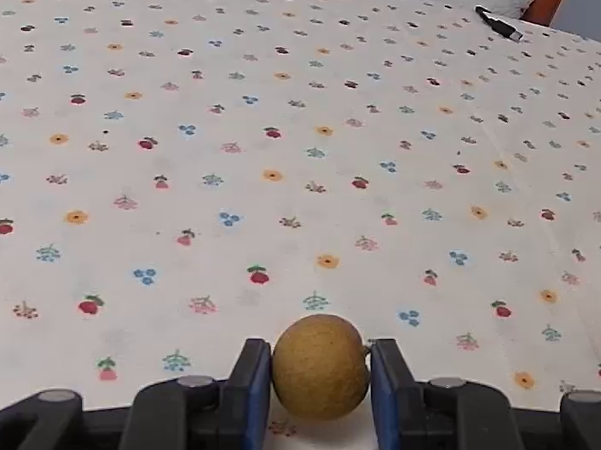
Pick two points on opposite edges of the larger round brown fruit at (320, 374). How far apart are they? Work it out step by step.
True size ~ 2.6 cm
Opposite edges: (320, 314), (320, 419)
Size in the image = 419 - 314 = 105 px
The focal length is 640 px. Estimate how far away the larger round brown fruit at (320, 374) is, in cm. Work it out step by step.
Distance from the camera = focal length * true size / size in the image = 640 * 2.6 / 105 = 15.8 cm
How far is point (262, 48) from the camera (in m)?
0.346
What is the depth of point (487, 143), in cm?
32.2
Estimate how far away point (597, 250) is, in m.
0.269
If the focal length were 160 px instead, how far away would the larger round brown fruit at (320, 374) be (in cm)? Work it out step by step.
Distance from the camera = focal length * true size / size in the image = 160 * 2.6 / 105 = 4.0 cm
